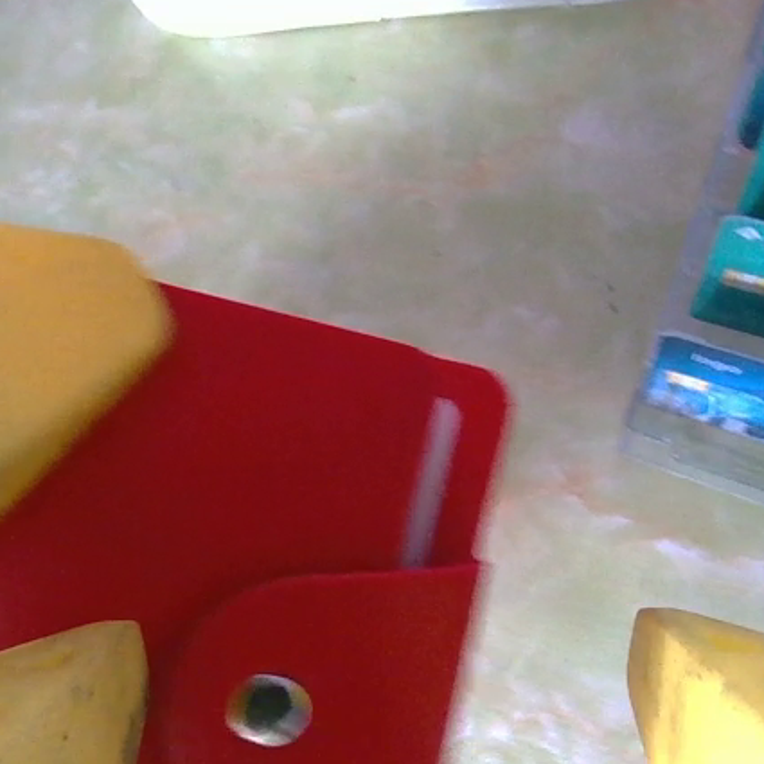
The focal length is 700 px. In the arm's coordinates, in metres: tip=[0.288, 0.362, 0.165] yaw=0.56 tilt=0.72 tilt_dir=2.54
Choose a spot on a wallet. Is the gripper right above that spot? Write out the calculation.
Wallet: at (317, 466)
Spot straight below the gripper: (396, 647)
Gap right in the picture ≈ -0.009 m
Gap up in the picture ≈ 0.025 m
Picture right, in the arm's axes = (cos(yaw), sin(yaw)) = (cos(0.56), sin(0.56)) = (0.847, 0.531)
Picture up, in the arm's axes = (-sin(yaw), cos(yaw)) = (-0.531, 0.847)
Move = gap right * picture right + gap up * picture up = -0.009 * (0.847, 0.531) + 0.025 * (-0.531, 0.847) = (-0.021, 0.016) m
Goal = tip + move = (0.288, 0.362) + (-0.021, 0.016) = (0.267, 0.378) m
Distance to move = sqrt((-0.021)^2 + 0.016^2) = 0.026 m
Lined up (within 0.02 m)? 0.026 >= 0.02, so no
